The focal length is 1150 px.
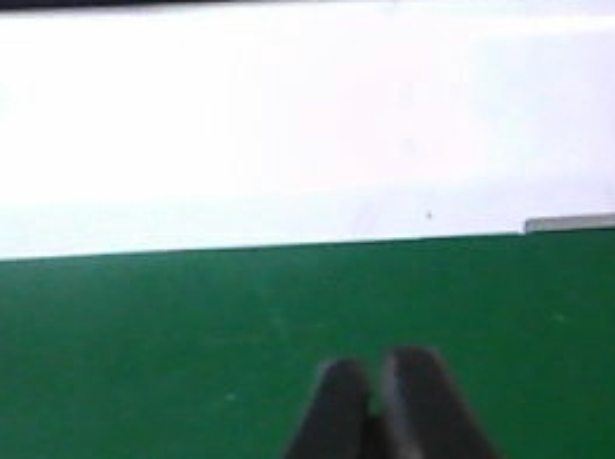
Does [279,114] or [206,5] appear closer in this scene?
[279,114]

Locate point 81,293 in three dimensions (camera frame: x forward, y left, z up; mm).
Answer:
(340, 65, -18)

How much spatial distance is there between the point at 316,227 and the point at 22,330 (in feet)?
0.423

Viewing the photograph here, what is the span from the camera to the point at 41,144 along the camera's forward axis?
468 millimetres

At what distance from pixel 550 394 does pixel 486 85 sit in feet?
0.604

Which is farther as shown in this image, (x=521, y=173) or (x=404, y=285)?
(x=521, y=173)

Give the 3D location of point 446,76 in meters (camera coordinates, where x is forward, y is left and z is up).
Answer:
(0.466, -0.057, 0.063)

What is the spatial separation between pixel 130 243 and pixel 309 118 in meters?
0.086

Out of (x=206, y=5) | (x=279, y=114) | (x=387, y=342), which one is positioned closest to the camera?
(x=387, y=342)

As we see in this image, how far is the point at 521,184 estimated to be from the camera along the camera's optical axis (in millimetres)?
430

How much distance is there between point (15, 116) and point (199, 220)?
98 millimetres

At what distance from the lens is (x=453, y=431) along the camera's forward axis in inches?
3.78

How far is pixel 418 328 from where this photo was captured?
1.056ft

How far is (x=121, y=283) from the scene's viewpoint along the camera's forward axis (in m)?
0.341

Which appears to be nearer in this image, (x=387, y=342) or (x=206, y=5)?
(x=387, y=342)

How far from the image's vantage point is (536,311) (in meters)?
0.320

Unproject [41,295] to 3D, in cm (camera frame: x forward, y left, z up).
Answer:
(34.2, 7.6, -1.9)

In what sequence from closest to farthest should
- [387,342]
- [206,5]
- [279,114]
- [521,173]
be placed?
[387,342]
[521,173]
[279,114]
[206,5]

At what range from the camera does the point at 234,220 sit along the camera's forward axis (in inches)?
17.15

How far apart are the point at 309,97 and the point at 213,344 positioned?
0.167 m

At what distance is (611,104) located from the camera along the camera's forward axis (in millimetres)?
447

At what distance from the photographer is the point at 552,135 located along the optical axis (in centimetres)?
44.2

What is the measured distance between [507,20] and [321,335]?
21.2cm
